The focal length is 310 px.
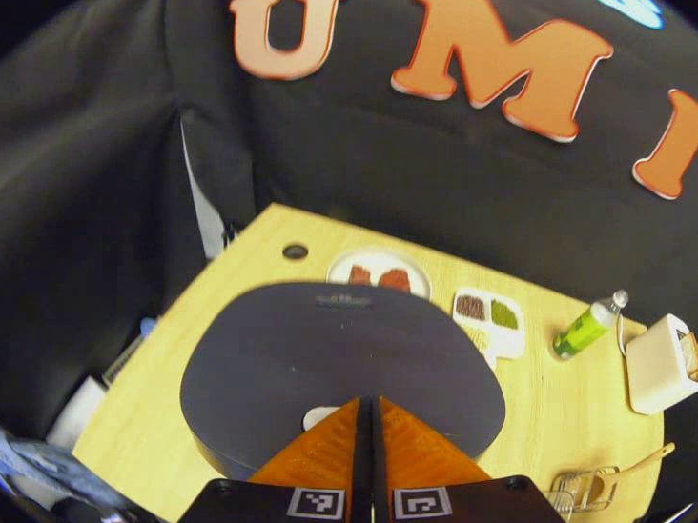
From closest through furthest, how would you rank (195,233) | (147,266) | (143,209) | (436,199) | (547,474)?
(547,474), (436,199), (143,209), (147,266), (195,233)

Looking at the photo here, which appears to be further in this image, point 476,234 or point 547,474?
point 476,234

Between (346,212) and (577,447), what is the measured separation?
0.80m

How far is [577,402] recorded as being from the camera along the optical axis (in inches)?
16.12

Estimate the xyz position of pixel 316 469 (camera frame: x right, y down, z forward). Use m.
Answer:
(-0.012, 0.079, 0.079)

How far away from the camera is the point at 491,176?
0.55m

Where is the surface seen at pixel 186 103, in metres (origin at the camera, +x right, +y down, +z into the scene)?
(-0.476, -0.531, 0.684)

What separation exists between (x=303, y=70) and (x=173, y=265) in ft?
2.99

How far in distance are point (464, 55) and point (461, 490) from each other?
1.925ft

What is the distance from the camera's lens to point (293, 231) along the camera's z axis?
2.300 feet

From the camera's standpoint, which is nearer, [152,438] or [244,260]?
[152,438]

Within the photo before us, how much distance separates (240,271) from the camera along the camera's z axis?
23.15 inches

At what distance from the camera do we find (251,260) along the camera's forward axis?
2.017 feet

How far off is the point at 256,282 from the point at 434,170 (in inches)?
17.39

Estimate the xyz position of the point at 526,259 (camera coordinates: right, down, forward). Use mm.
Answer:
(413, -10, 625)

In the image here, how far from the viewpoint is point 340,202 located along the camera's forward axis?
751mm

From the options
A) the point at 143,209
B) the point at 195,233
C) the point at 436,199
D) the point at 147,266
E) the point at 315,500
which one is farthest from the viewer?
the point at 195,233

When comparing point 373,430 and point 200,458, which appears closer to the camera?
point 373,430

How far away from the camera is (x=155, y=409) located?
34.4 cm

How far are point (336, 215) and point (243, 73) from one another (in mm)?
498

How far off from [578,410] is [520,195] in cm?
50.9

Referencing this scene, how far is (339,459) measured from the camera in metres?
0.09

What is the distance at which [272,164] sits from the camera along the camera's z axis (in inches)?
29.95
